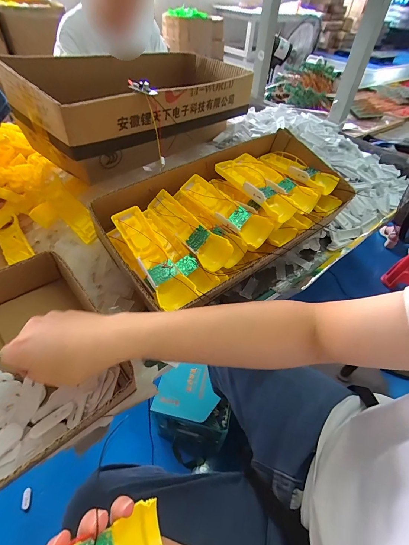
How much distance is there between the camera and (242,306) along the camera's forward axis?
315 millimetres

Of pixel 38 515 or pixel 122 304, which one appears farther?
pixel 38 515

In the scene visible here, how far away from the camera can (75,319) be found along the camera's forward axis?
0.890 ft

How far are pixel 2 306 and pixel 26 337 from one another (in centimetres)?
16.8

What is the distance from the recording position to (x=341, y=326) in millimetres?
289

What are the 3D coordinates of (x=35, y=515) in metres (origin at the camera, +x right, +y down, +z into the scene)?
(-0.513, 0.741, 0.827)

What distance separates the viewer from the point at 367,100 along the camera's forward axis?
1.38 metres

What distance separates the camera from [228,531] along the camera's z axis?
39.8 cm

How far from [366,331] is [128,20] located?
136.4 centimetres

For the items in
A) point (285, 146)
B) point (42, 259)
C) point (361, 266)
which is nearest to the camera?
point (42, 259)

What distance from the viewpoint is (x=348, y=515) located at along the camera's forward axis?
28.9 cm

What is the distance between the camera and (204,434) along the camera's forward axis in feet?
2.77

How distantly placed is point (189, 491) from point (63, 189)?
0.56 metres

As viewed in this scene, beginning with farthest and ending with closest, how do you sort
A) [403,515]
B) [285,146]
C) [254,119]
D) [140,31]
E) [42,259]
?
[140,31] > [254,119] > [285,146] > [42,259] > [403,515]

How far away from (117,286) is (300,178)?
1.298 feet

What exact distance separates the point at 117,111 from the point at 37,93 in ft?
0.32

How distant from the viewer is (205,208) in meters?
0.45

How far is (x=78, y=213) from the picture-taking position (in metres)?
0.49

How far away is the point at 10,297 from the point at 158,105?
0.36 meters

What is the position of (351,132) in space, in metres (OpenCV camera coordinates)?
(0.579, -0.550, 1.069)

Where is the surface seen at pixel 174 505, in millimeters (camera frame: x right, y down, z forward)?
(-46, 352, 410)

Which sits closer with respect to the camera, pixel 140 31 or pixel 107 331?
pixel 107 331
